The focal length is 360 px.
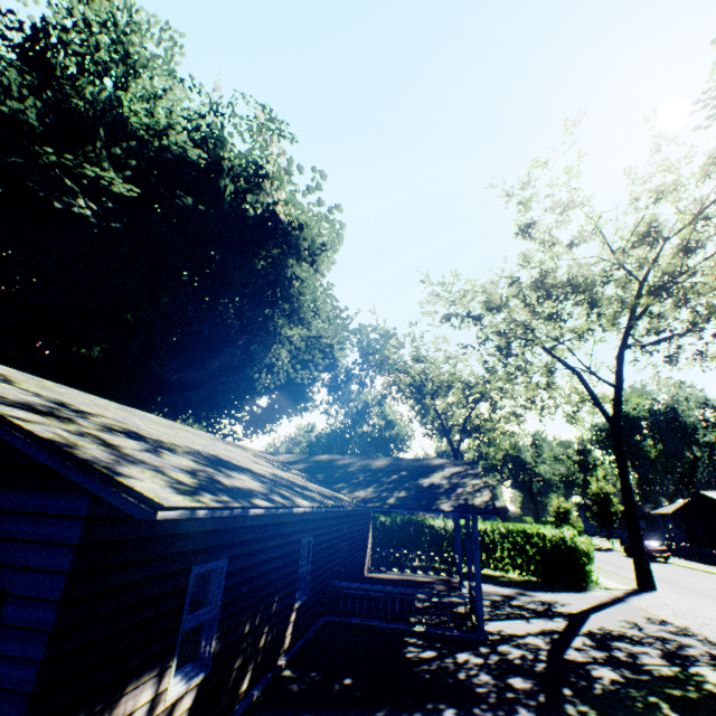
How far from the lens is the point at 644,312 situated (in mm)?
23156

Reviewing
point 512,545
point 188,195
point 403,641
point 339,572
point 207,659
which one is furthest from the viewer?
point 512,545

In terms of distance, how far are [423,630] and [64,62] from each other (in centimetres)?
2336

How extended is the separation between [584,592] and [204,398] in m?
24.9

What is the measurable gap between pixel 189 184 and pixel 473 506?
1907 centimetres

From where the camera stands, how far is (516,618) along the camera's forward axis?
43.7 feet

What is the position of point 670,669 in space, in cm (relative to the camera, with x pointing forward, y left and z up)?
(955, -834, -831)

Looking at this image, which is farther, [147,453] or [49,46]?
[49,46]

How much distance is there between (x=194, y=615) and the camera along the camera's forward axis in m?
11.2

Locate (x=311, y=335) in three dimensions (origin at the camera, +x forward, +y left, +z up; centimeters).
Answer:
(1902, 247, 122)

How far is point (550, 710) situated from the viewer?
7219 millimetres

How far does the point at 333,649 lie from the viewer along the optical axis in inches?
377

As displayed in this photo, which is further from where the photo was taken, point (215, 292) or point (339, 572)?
point (215, 292)

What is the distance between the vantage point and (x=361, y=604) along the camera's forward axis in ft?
44.2

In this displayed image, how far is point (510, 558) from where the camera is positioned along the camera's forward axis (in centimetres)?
2122

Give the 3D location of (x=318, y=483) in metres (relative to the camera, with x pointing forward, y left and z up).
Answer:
(12.66, 1.40, -4.45)

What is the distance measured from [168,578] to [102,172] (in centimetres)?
1443

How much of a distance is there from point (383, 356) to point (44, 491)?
22.9 m

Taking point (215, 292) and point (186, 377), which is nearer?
point (215, 292)

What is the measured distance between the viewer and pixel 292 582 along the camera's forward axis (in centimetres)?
911

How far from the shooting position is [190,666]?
26.1ft

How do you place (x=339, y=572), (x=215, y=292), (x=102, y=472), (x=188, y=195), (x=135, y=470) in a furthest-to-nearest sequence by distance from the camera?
1. (x=188, y=195)
2. (x=215, y=292)
3. (x=339, y=572)
4. (x=135, y=470)
5. (x=102, y=472)

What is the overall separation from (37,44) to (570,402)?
3463cm
